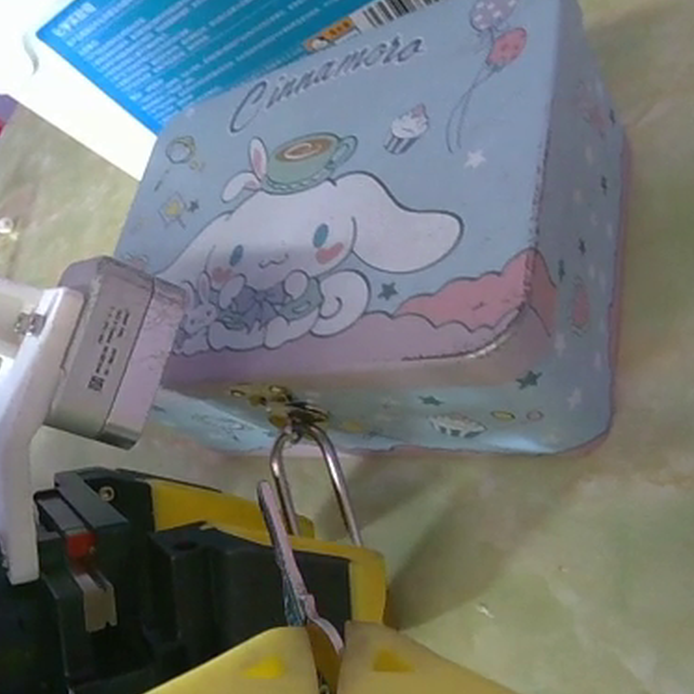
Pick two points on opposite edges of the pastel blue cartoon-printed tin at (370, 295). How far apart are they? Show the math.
Real span ≈ 14.0 cm
Opposite edges: (369, 450), (372, 31)
Span in pixels = sqrt((372 - 369)^2 + (450 - 31)^2) = 419 px
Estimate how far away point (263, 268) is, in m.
0.225
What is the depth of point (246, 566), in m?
0.166
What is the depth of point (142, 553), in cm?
17.9
